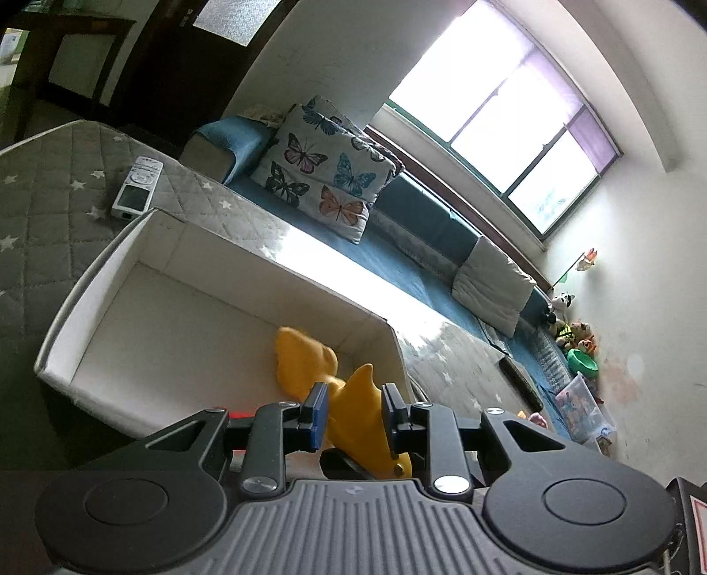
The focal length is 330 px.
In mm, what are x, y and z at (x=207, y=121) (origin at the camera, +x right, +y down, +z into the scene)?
(-932, -1178, 1649)

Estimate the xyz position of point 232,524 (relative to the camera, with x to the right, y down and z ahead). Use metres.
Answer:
(-0.023, 0.039, 0.048)

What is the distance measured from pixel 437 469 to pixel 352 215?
1.542 m

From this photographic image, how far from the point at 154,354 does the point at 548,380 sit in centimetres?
234.8

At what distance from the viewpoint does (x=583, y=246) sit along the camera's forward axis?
234.8 cm

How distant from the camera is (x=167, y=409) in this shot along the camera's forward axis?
205 millimetres

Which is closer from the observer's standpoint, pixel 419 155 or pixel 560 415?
pixel 560 415

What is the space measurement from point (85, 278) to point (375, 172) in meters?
1.534

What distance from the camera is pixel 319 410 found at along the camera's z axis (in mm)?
112

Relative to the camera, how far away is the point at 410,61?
57.82 inches

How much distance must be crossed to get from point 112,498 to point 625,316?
261.4cm

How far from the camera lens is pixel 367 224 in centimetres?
182.9

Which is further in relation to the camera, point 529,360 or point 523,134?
point 523,134

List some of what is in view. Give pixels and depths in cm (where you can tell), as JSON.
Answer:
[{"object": "yellow bear figurine", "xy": [360, 427], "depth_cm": 14.9}, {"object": "remote control", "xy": [137, 188], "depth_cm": 32.7}, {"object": "open box", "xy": [111, 248], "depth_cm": 18.2}, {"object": "star-print quilt", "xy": [40, 208]}, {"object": "orange toy", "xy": [305, 358], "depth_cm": 28.2}]

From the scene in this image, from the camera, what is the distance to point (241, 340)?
299 mm

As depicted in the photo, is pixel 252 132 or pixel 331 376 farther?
pixel 252 132

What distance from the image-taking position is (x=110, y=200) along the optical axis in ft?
0.989

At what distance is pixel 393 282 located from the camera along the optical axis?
1.521 metres
